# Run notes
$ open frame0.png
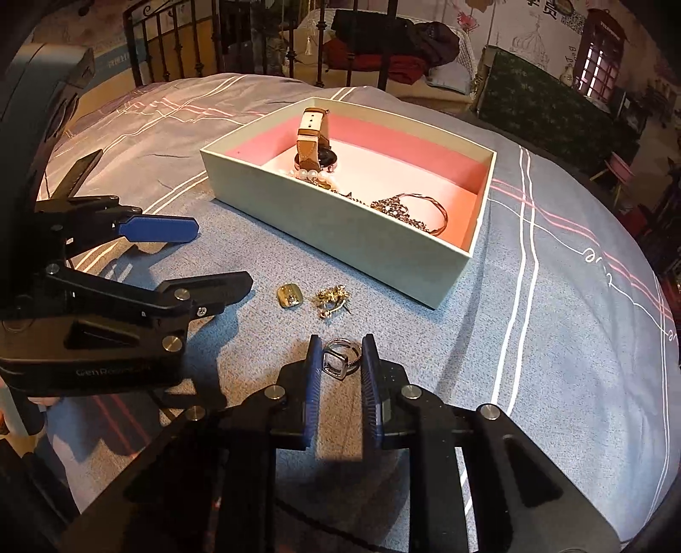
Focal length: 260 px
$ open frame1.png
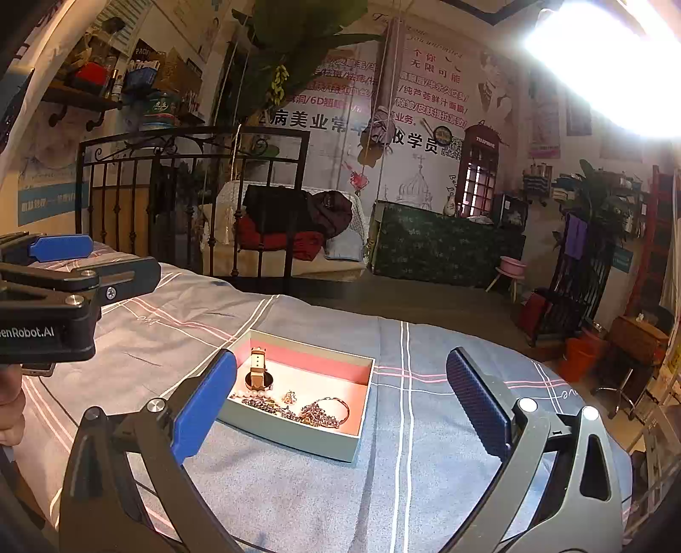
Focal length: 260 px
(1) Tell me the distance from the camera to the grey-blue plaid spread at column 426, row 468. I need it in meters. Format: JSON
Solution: {"estimate_m": 0.226}
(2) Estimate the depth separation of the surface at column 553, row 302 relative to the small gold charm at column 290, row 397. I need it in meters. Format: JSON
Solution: {"estimate_m": 1.185}
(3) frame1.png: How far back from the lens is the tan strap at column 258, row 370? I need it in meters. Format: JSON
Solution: {"estimate_m": 0.305}
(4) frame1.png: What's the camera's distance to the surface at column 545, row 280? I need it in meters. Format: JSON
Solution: {"estimate_m": 2.269}
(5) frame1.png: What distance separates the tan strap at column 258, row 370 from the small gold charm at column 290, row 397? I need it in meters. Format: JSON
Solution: {"estimate_m": 0.059}
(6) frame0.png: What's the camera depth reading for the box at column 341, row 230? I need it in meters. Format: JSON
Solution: {"estimate_m": 0.144}
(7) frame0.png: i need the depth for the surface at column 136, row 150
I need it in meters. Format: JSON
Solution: {"estimate_m": 0.274}
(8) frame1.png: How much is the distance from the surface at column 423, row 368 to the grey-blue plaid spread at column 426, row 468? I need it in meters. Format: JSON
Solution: {"estimate_m": 0.214}
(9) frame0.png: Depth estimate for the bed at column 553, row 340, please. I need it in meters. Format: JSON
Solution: {"estimate_m": 0.136}
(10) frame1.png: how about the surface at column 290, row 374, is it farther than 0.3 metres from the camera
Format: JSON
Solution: {"estimate": true}
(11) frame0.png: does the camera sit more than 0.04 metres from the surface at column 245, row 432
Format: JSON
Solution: {"estimate": true}
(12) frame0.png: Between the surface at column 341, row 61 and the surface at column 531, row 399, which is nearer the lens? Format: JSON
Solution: {"estimate": "surface at column 531, row 399"}
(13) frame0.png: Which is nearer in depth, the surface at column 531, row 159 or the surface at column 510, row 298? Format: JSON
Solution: {"estimate": "surface at column 510, row 298"}
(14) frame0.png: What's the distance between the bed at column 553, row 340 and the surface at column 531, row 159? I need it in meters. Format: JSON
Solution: {"estimate_m": 0.313}
